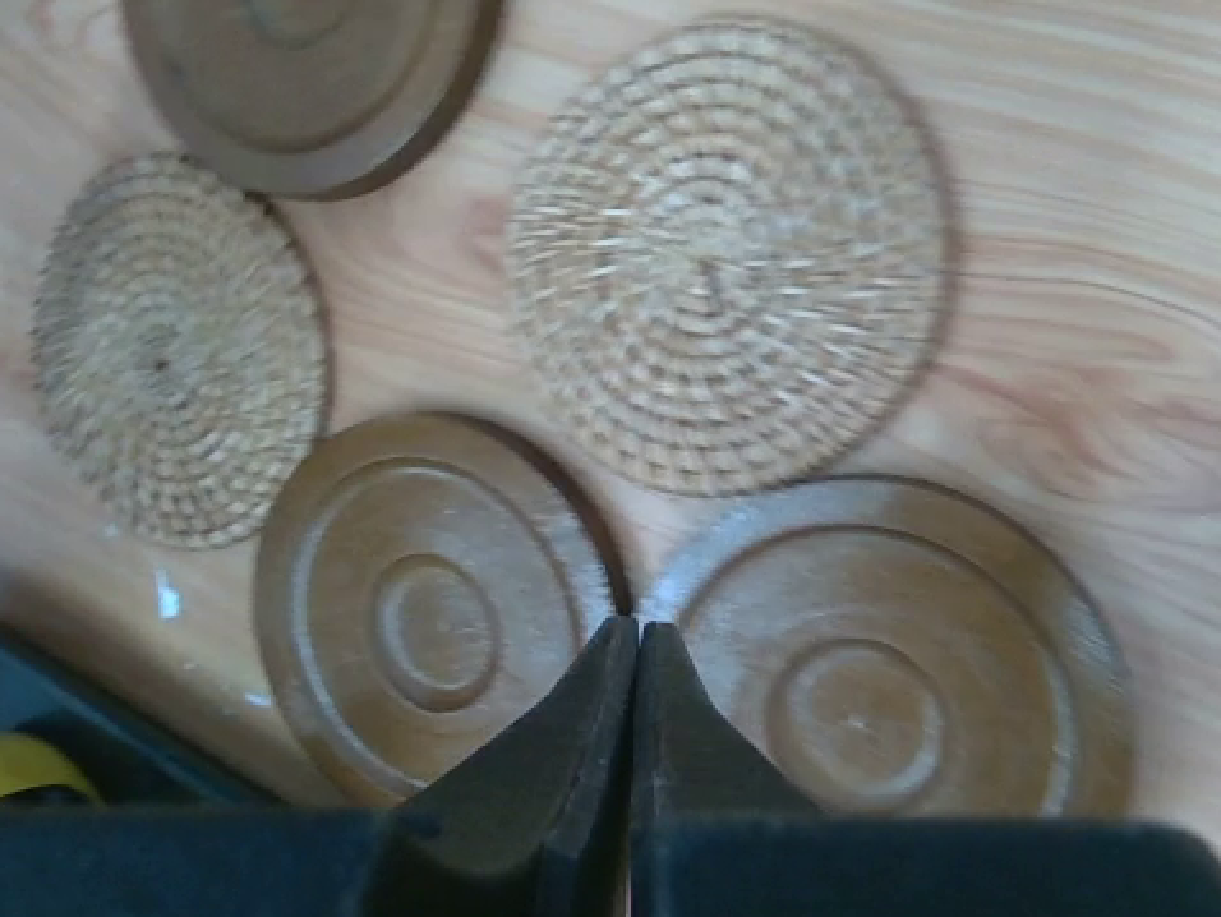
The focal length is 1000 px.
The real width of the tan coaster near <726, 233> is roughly ten centimetres.
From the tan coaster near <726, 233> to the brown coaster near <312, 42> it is twelve centimetres.
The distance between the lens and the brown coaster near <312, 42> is twenty-four centimetres.
